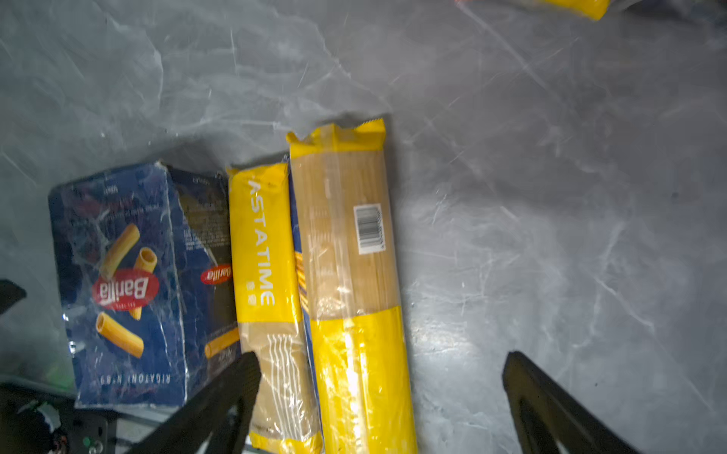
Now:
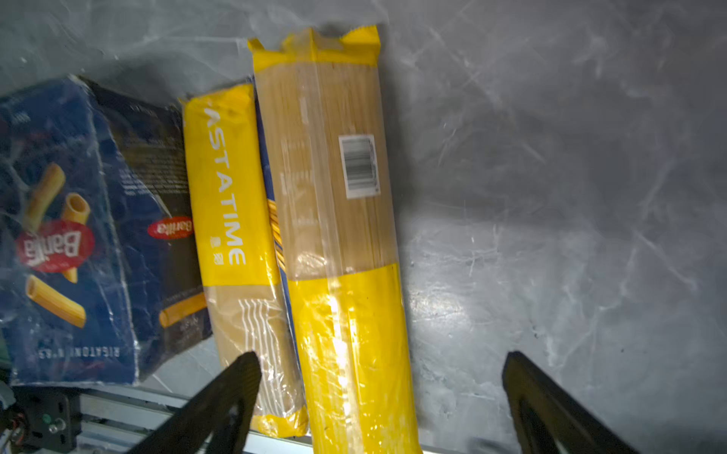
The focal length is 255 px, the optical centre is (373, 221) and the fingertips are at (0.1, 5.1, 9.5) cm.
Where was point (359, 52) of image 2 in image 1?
[370, 140]
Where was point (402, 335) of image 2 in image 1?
[404, 368]
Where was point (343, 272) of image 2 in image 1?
[356, 313]
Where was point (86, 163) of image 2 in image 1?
[159, 226]
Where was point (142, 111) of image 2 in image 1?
[200, 182]
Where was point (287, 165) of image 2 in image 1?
[313, 228]
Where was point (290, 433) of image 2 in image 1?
out of view
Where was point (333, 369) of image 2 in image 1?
[346, 396]
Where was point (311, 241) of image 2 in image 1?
[330, 288]
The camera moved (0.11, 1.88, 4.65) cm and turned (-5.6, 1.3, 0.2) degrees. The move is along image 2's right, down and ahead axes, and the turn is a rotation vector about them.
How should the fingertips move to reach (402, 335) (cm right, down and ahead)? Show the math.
In image 1: (404, 368)
Lens distortion: small
With the camera's turn undone = (404, 368) rotated by (5.6, -1.3, -0.2) degrees = (397, 336)
Disparity in x = 397 - 402 = -5 px, too small to triangulate
Estimated depth ≈ 18.7 cm
Right of the camera ≈ 2.1 cm
Down from the camera ≈ 7.9 cm
From the fingertips = (right, down, depth) - fingertips = (2.1, 7.9, 18.7) - (0.1, 5.1, 9.5) = (2.0, 2.8, 9.2) cm
Between the fingers? no
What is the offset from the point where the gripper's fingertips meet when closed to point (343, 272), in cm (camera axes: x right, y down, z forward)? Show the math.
In image 1: (356, 313)
Lens distortion: small, but non-square pixels can throw off triangulation
Estimated depth ≈ 16.9 cm
Right of the camera ≈ -1.9 cm
Down from the camera ≈ 3.2 cm
From the fingertips = (right, down, depth) - fingertips = (-1.9, 3.2, 16.9) - (0.1, 5.1, 9.5) = (-2.0, -1.9, 7.4) cm
Between the fingers? no
